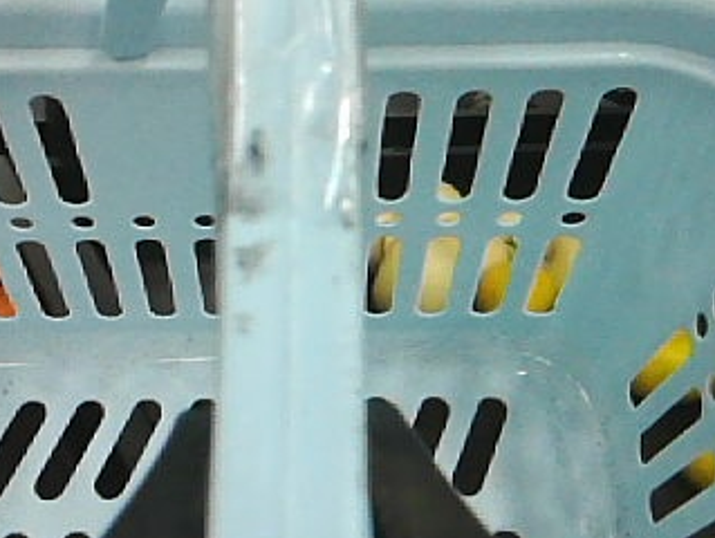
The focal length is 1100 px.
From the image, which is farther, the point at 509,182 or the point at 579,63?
the point at 509,182

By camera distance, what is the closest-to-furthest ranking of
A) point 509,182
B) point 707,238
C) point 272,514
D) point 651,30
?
1. point 272,514
2. point 651,30
3. point 707,238
4. point 509,182

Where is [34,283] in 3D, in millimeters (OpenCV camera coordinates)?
(-97, 5, 327)

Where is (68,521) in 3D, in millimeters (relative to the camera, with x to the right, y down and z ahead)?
(-88, 76, 336)

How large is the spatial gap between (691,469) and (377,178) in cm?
11.1

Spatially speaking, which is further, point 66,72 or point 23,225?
point 23,225

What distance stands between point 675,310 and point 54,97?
0.544 feet

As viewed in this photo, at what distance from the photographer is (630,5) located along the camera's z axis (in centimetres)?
23.8

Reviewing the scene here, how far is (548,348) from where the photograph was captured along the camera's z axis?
1.124ft

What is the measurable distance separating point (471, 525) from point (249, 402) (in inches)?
0.81

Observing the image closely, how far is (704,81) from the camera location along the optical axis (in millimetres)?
246

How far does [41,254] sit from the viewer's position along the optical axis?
1.047ft

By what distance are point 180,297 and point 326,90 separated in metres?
0.235

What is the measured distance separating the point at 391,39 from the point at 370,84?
0.46 inches

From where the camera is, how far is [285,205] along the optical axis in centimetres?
10.0

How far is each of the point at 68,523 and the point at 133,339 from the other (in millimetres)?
58

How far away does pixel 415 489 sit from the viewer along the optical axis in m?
0.097

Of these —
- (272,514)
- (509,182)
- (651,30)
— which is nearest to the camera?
(272,514)

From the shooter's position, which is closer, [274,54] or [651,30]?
[274,54]

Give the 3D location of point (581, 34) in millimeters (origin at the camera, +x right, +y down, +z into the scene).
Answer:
(49, -51, 243)

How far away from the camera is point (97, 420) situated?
1.156 feet

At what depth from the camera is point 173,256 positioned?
31.5cm

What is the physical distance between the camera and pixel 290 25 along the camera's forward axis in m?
0.105
